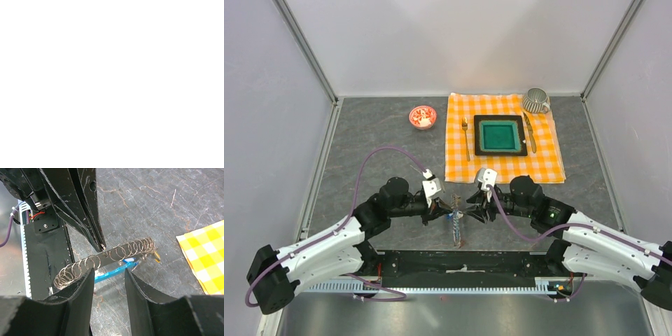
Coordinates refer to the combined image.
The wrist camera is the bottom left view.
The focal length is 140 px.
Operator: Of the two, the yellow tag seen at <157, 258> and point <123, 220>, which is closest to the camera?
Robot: yellow tag seen at <157, 258>
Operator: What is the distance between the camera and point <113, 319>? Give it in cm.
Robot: 29.1
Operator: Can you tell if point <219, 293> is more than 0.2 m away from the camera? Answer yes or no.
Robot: yes
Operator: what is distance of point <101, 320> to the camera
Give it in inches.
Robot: 11.5
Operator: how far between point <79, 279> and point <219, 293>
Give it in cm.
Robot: 30.5
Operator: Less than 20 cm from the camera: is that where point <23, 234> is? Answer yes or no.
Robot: no
